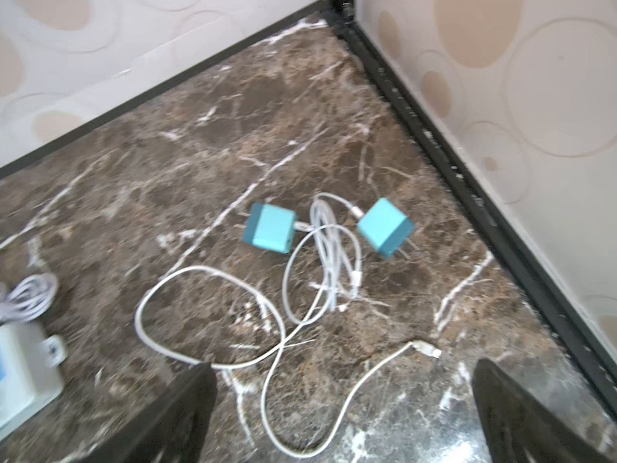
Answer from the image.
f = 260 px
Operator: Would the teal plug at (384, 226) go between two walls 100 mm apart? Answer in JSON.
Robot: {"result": true}
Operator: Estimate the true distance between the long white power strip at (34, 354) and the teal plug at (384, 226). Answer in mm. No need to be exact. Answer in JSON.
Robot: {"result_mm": 355}
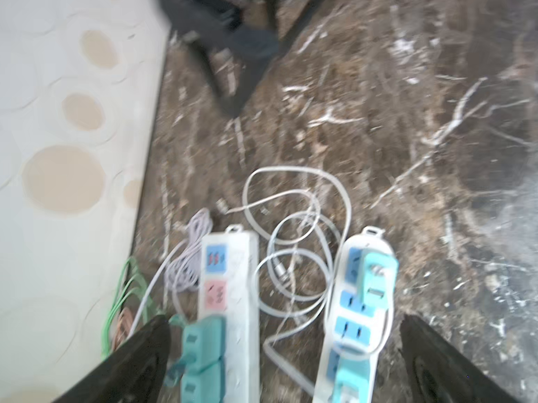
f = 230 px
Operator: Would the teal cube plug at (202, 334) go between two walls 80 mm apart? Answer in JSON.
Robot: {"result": true}
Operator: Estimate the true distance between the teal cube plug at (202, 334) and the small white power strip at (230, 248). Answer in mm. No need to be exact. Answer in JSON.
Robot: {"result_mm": 94}
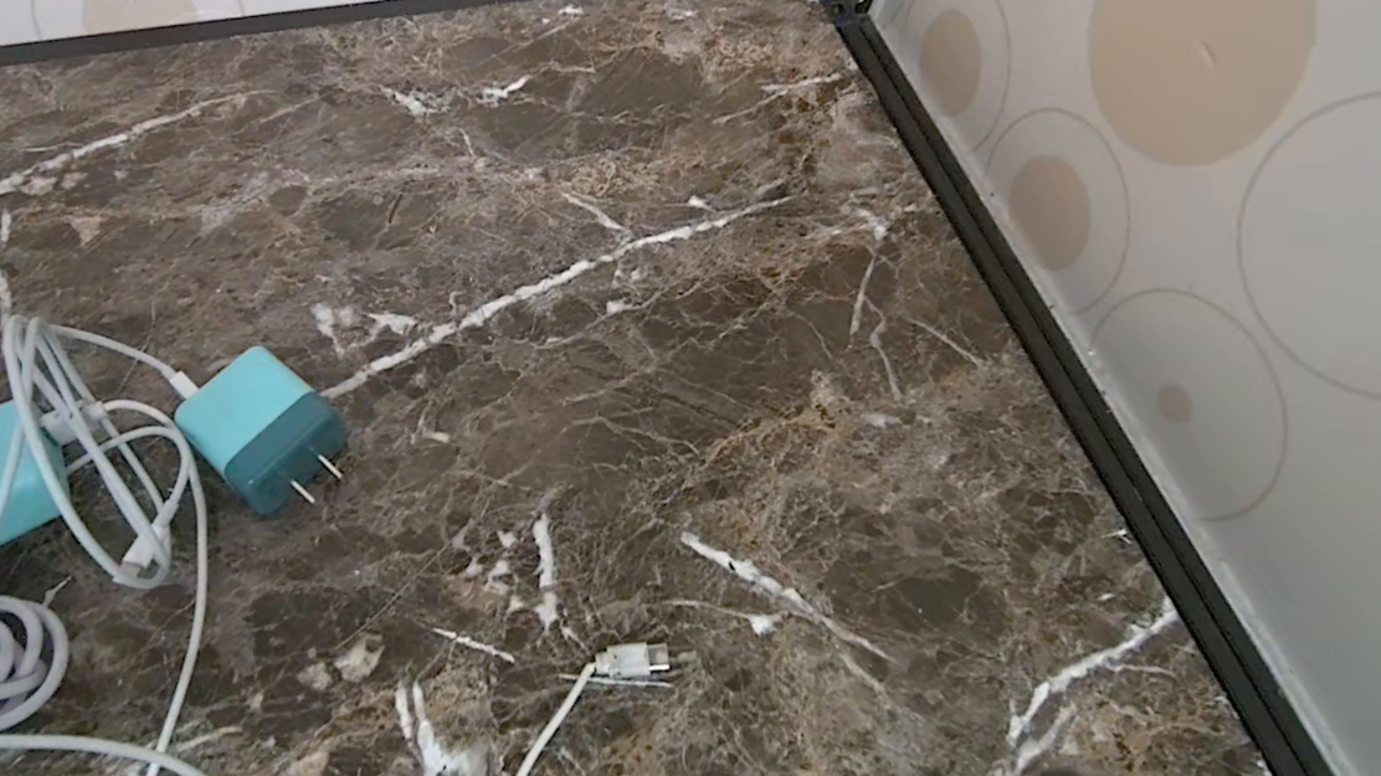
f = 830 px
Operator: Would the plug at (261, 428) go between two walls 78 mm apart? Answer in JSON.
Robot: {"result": true}
